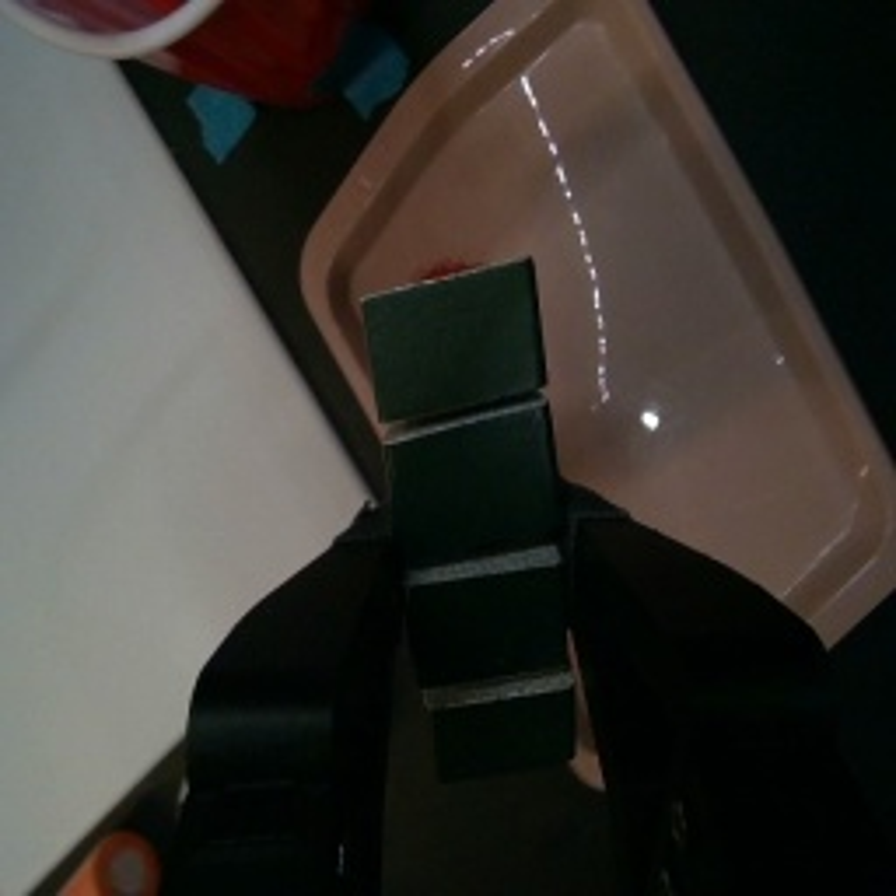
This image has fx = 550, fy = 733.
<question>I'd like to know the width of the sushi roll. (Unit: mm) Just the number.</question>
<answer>33</answer>
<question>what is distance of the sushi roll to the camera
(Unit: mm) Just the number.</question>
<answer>107</answer>
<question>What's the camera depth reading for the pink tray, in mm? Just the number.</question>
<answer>220</answer>
